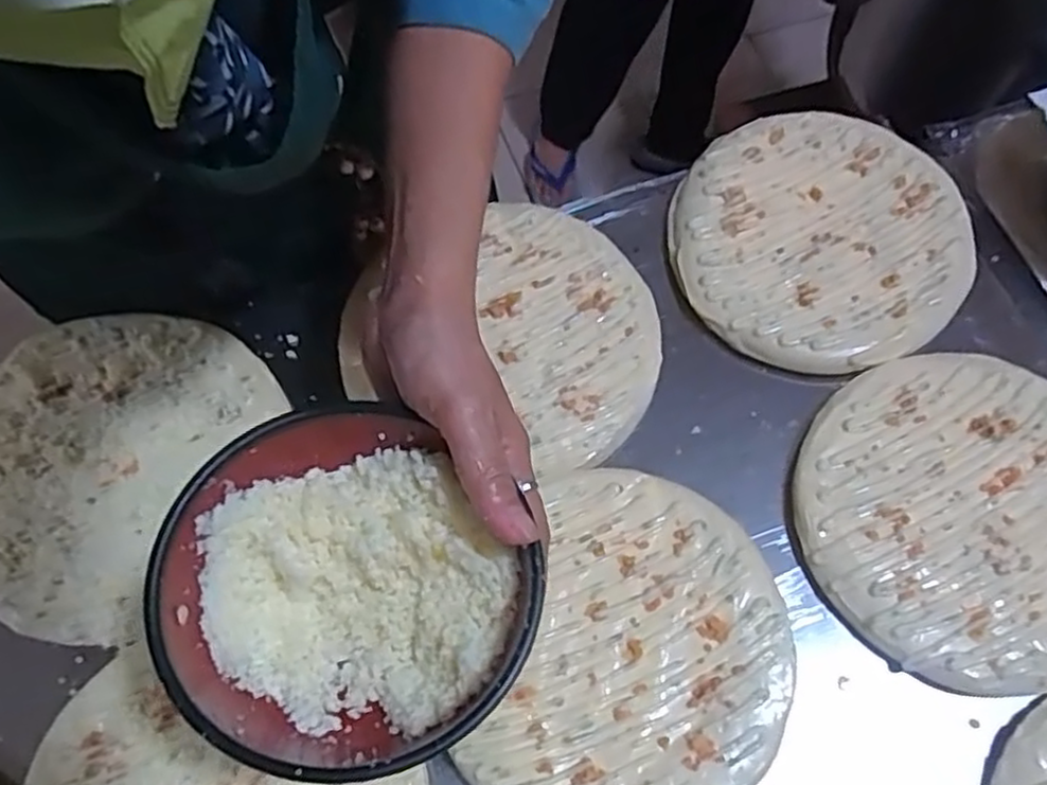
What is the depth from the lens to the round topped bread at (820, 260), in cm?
52.5
